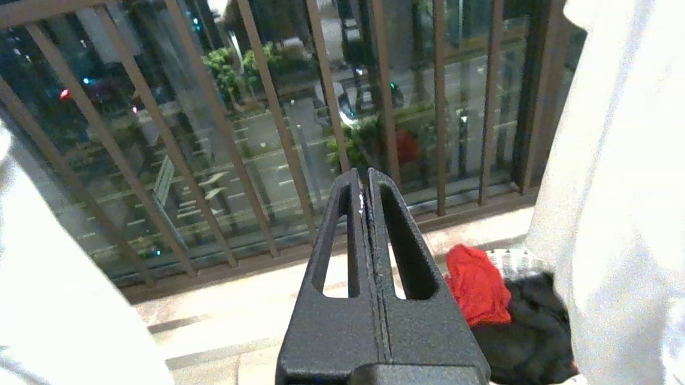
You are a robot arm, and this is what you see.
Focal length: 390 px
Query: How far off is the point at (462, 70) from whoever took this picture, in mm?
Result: 933 mm
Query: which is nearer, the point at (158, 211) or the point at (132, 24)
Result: the point at (132, 24)
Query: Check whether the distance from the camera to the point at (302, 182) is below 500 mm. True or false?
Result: false
